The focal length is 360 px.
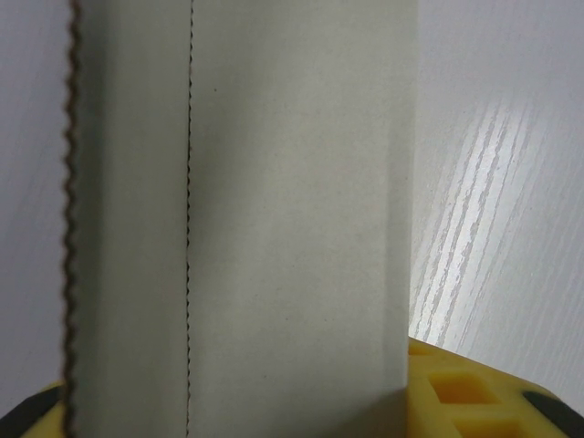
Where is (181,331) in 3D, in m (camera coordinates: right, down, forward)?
(-0.019, 0.020, 0.062)

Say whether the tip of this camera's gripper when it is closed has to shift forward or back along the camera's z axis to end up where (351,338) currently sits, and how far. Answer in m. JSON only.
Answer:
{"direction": "back", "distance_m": 0.029}

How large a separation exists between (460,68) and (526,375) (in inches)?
5.71

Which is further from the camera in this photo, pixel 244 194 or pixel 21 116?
pixel 21 116

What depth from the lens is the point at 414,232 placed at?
0.162 meters

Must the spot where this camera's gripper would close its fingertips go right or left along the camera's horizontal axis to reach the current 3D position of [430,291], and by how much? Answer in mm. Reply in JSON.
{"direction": "right", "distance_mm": 63}

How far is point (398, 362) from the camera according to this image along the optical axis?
0.211ft

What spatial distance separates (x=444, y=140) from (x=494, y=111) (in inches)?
1.02

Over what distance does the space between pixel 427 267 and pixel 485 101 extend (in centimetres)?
8.0

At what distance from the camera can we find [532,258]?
0.163 metres

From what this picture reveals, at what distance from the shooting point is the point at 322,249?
6.4 cm

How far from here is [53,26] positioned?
163 millimetres

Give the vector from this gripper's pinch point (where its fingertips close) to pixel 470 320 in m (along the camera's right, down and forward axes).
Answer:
(0.082, 0.013, 0.072)

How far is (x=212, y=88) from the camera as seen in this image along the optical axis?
0.062 meters

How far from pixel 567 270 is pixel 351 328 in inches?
6.04

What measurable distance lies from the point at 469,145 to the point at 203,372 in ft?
0.495

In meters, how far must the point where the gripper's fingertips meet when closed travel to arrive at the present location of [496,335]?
0.121

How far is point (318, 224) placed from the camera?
0.064m

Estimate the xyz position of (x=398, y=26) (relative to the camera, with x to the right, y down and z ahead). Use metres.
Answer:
(0.020, -0.035, 0.064)

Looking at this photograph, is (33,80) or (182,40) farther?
(33,80)

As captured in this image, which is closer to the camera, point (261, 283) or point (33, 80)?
point (261, 283)

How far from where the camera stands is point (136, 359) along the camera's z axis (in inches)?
2.02

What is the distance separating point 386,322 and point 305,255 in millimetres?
19

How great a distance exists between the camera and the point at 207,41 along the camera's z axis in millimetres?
62

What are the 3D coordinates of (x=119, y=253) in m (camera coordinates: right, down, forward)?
(-0.024, 0.005, 0.049)
